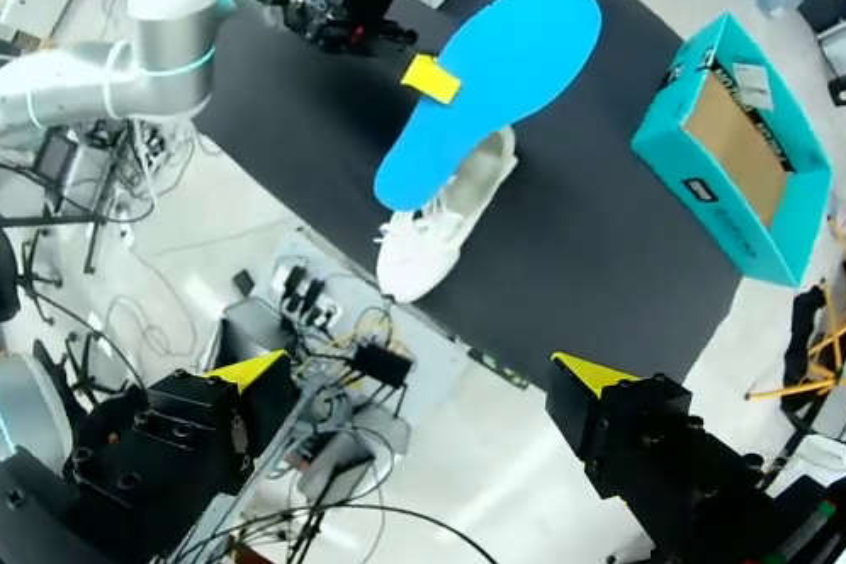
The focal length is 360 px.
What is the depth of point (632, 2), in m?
0.50
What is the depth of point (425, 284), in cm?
49.5
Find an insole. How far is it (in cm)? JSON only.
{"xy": [527, 45], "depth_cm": 22.6}
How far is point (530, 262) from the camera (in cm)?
53.7
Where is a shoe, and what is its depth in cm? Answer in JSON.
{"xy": [422, 240], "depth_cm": 45.8}
